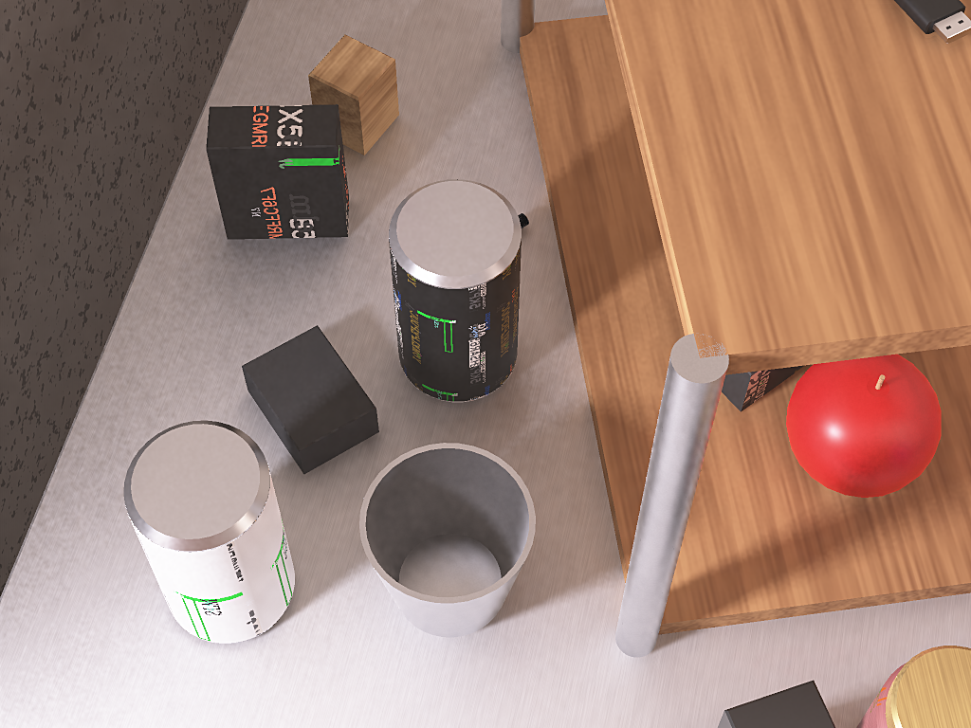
i need the depth for the surface at (x=500, y=103)
In centimetres, please. A rough figure will do. Digits only. 100
i need the depth for the surface at (x=68, y=412)
In centimetres, please. A rough figure will do. Digits only. 116
i need the depth for the box located at (x=311, y=399)
In centimetres, please. A rough figure will do. Digits only. 86
